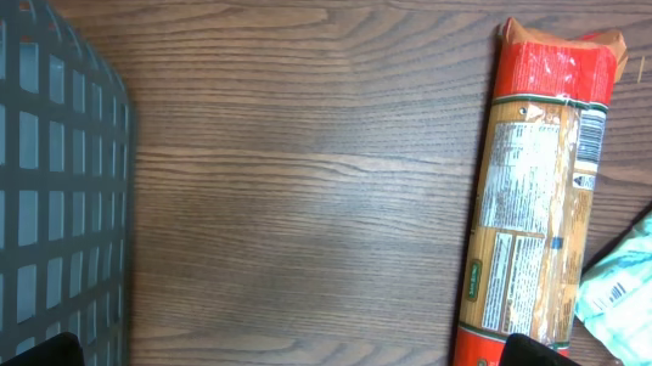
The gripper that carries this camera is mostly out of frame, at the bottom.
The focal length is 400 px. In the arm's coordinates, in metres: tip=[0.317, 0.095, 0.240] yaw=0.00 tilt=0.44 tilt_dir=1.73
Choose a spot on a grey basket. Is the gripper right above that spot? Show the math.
Grey basket: pixel (12, 113)
Going straight down, the gripper lands at: (304, 250)
Error right in the picture ≈ -0.138 m
Error up in the picture ≈ 0.081 m
Picture right, in the arm's axes = (cos(yaw), sin(yaw)) = (cos(0.00), sin(0.00)) = (1.000, 0.000)
Picture up, in the arm's axes = (-sin(yaw), cos(yaw)) = (0.000, 1.000)
Move = error right · picture right + error up · picture up = -0.138 · (1.000, 0.000) + 0.081 · (0.000, 1.000) = (-0.138, 0.081) m
Goal = tip + move = (0.317, 0.095) + (-0.138, 0.081) = (0.179, 0.176) m
Length of the move = √((-0.138)² + 0.081²) = 0.160 m
Lined up (within 0.02 m)? 0.160 ≥ 0.02, so no
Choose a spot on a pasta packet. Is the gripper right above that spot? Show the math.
Pasta packet: pixel (558, 73)
Going straight down, the gripper lands at: (304, 250)
Error right in the picture ≈ 0.188 m
Error up in the picture ≈ 0.138 m
Picture right, in the arm's axes = (cos(yaw), sin(yaw)) = (cos(0.00), sin(0.00)) = (1.000, 0.000)
Picture up, in the arm's axes = (-sin(yaw), cos(yaw)) = (0.000, 1.000)
Move = error right · picture right + error up · picture up = 0.188 · (1.000, 0.000) + 0.138 · (0.000, 1.000) = (0.188, 0.138) m
Goal = tip + move = (0.317, 0.095) + (0.188, 0.138) = (0.505, 0.233) m
Length of the move = √(0.188² + 0.138²) = 0.233 m
Lined up (within 0.02 m)? 0.233 ≥ 0.02, so no
